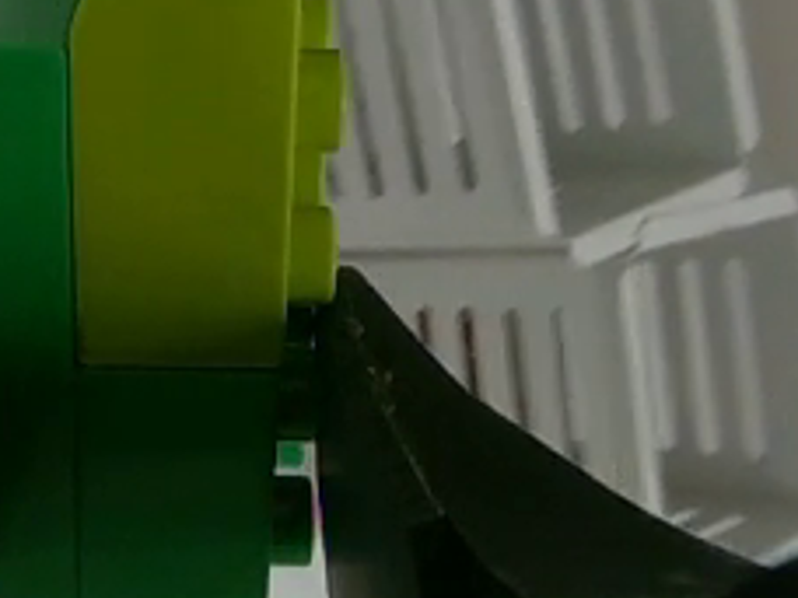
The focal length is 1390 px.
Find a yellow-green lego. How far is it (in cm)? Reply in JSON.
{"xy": [204, 64], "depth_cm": 11.7}
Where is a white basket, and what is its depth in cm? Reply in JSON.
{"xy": [600, 22], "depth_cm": 33.9}
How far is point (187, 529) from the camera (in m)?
0.137
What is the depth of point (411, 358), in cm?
11.7
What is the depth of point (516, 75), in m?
0.265
